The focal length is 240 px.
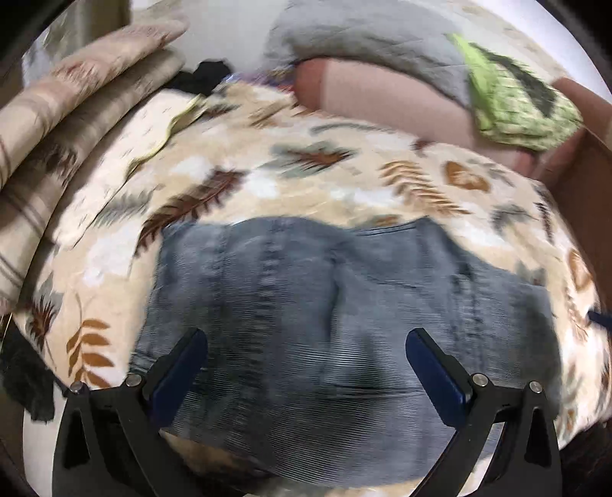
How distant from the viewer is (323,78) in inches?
19.27

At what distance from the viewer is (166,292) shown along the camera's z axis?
0.158m

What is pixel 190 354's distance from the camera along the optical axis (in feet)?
0.305

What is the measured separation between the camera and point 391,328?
17.0 cm

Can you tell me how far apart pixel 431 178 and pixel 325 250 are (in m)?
0.303

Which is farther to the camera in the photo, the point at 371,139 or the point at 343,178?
the point at 371,139

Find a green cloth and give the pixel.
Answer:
[516, 99]

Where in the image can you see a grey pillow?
(363,42)

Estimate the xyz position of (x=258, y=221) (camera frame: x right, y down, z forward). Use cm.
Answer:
(-3.8, -3.3, 18.6)

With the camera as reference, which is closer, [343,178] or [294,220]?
[294,220]

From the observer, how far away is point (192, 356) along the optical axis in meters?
0.095

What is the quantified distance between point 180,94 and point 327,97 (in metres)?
0.379

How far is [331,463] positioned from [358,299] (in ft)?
0.397

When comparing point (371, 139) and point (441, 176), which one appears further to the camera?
point (371, 139)

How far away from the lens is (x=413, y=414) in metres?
0.125

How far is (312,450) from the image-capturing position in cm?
10.6

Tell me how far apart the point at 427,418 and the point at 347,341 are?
0.279 feet

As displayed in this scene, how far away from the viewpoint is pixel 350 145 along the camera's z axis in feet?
1.281

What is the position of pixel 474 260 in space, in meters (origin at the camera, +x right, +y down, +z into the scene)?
(0.194, -0.003, 0.221)
